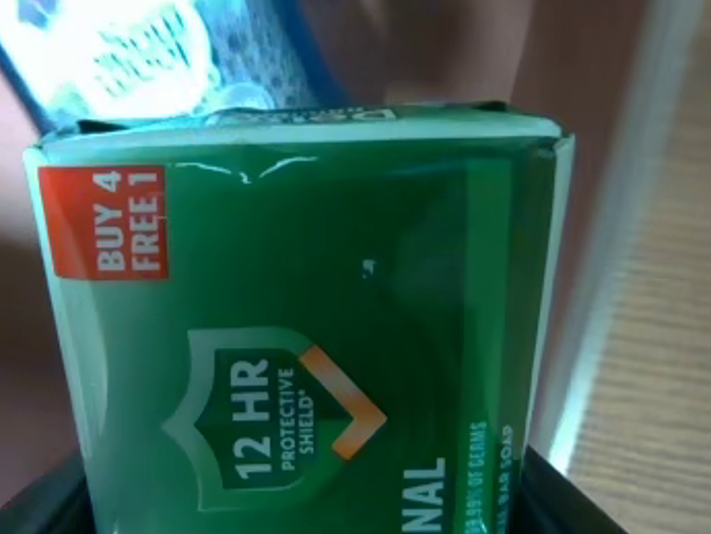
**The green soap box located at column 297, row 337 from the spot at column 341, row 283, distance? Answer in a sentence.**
The estimated distance from the spot at column 341, row 283 to the green soap box located at column 297, row 337 is 0.3 inches.

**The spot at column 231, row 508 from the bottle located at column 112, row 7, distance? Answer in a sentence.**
The estimated distance from the bottle located at column 112, row 7 to the spot at column 231, row 508 is 4.5 inches.

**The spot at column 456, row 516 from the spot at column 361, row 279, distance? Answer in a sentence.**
The estimated distance from the spot at column 361, row 279 to the spot at column 456, row 516 is 1.1 inches.

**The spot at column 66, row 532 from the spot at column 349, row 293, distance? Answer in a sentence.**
The estimated distance from the spot at column 349, row 293 to the spot at column 66, row 532 is 1.6 inches.

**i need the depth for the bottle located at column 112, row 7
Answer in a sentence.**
The bottle located at column 112, row 7 lies at roughly 5.5 inches from the camera.

